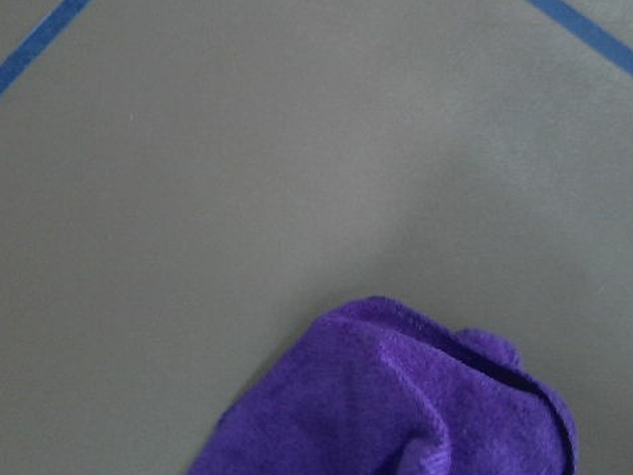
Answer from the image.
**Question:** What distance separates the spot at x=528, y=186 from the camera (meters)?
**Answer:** 0.257 m

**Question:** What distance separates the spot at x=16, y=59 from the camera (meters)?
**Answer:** 0.273 m

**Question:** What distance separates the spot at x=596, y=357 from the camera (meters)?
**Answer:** 0.248 m

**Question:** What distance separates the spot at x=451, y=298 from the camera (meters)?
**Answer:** 0.253 m

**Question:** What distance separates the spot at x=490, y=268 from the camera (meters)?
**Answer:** 0.254 m

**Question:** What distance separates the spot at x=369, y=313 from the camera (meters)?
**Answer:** 0.239 m

